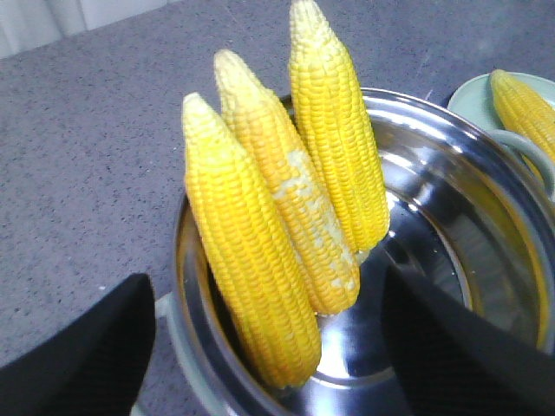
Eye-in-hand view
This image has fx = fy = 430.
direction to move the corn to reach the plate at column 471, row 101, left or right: right
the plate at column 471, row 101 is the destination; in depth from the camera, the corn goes farther
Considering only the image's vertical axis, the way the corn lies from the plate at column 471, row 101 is down.
